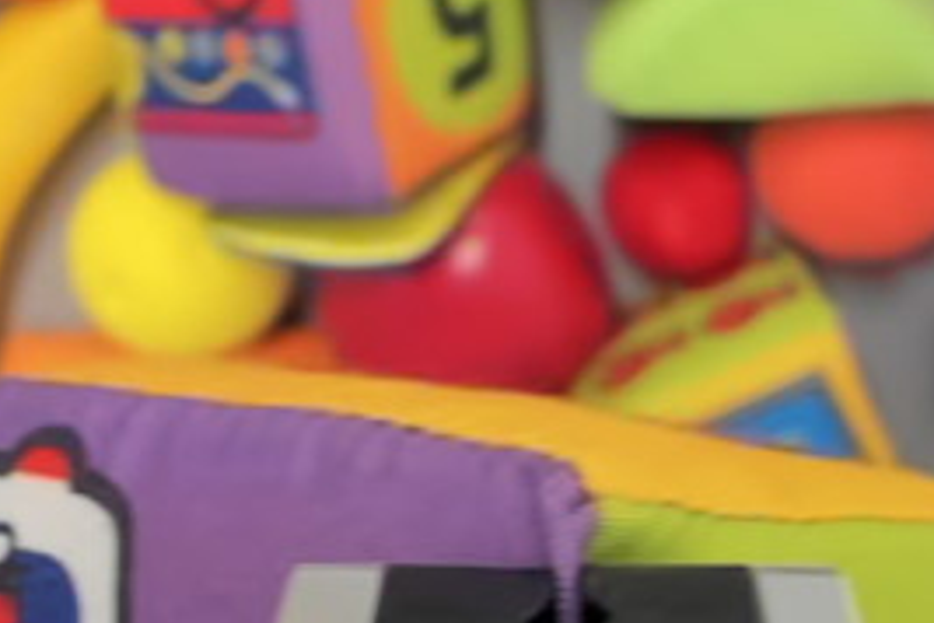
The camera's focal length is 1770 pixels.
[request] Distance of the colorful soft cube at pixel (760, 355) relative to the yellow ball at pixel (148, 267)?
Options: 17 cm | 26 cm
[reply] 17 cm
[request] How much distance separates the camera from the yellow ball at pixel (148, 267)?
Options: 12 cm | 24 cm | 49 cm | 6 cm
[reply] 49 cm
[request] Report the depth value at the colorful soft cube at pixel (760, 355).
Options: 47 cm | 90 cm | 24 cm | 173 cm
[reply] 47 cm
